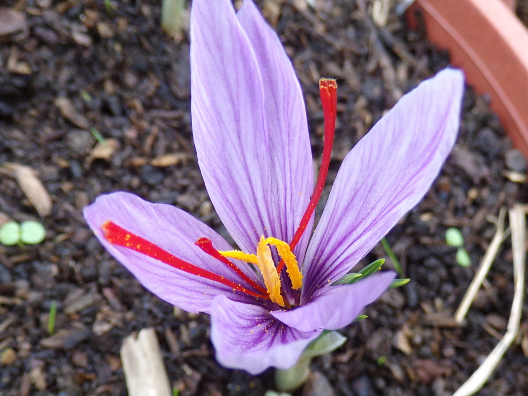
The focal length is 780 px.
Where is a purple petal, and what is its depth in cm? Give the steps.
Pixel: (385, 176)
Opposite edges: (303, 292), (460, 72)
Size in pixels = sqrt((460 - 303)^2 + (292 - 72)^2) = 270 px
Physical size: about 3.2 cm
Depth = focal length * physical size / size in pixels = 780 * 3.2 / 270 = 9.2 cm
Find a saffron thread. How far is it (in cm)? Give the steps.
Pixel: (327, 146)
Opposite edges: (280, 271), (335, 81)
Size in pixels = sqrt((335 - 280)^2 + (271 - 81)^2) = 198 px
Physical size: about 2.4 cm
Depth = focal length * physical size / size in pixels = 780 * 2.4 / 198 = 9.5 cm
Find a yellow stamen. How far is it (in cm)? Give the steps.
Pixel: (270, 265)
Opposite edges: (218, 251), (300, 286)
Size in pixels = sqrt((300 - 218)^2 + (286 - 251)^2) = 89 px
Physical size: about 1.1 cm
Depth = focal length * physical size / size in pixels = 780 * 1.1 / 89 = 9.6 cm
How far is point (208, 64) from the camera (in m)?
0.096
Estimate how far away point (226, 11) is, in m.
0.094
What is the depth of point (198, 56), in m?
0.095
